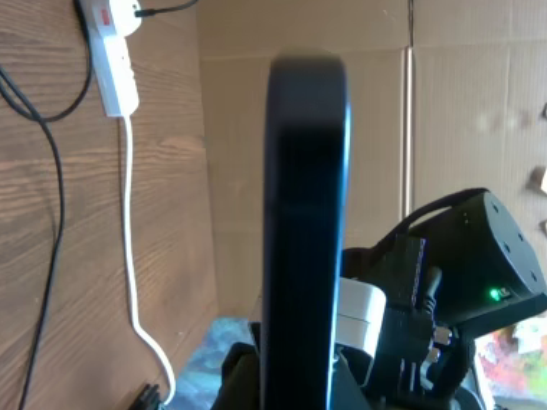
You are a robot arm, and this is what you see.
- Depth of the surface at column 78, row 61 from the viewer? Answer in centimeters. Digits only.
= 55.4
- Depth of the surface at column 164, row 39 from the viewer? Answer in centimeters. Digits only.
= 82.1
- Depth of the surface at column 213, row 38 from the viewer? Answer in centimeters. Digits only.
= 100.4
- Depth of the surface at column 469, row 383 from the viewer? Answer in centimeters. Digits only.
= 29.3
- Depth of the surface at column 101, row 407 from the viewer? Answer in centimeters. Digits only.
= 58.8
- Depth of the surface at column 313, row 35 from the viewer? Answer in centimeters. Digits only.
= 97.4
